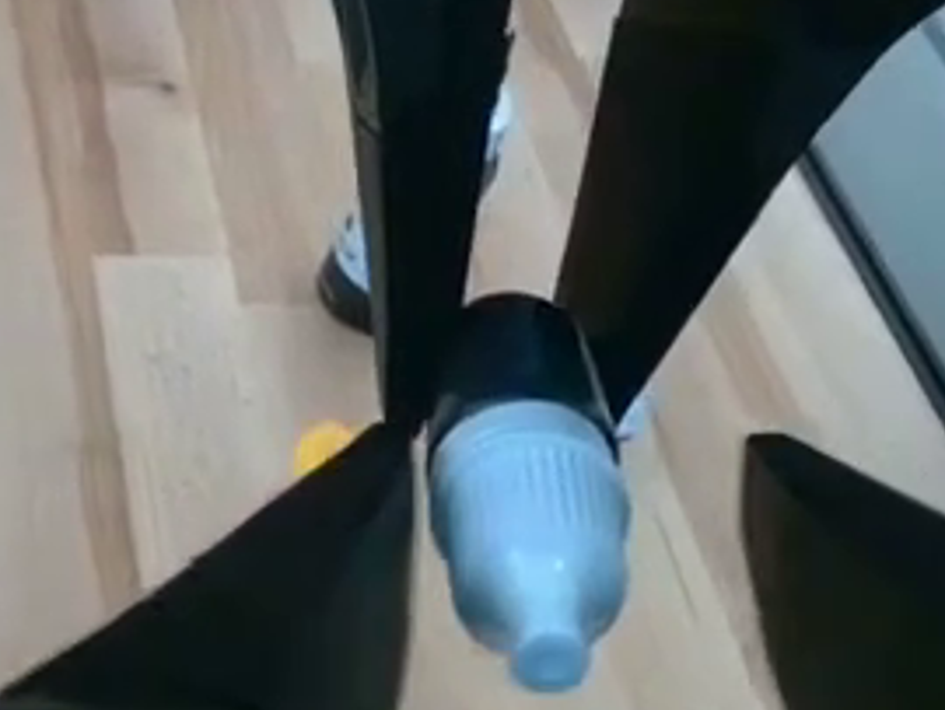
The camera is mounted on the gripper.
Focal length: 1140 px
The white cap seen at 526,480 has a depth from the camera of 9.3 centimeters.
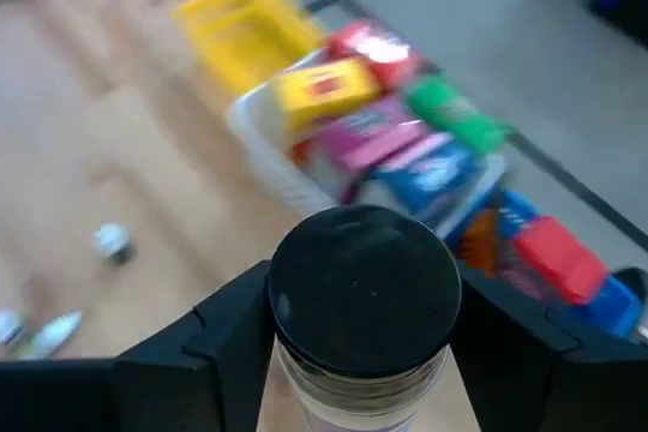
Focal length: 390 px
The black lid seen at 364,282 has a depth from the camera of 8.8 centimeters.
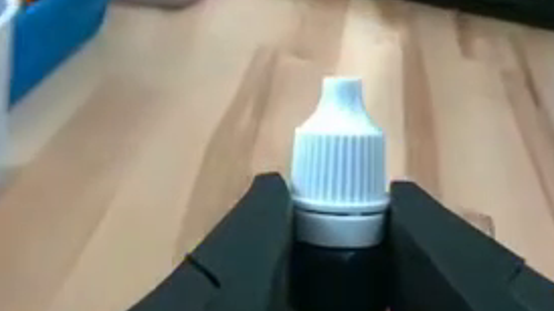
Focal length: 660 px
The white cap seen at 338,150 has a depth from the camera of 9.8 centimeters.
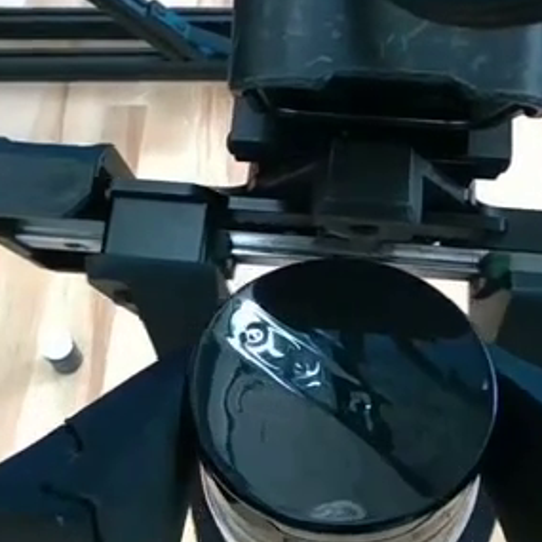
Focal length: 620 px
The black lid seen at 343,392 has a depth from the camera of 8.6 centimeters.
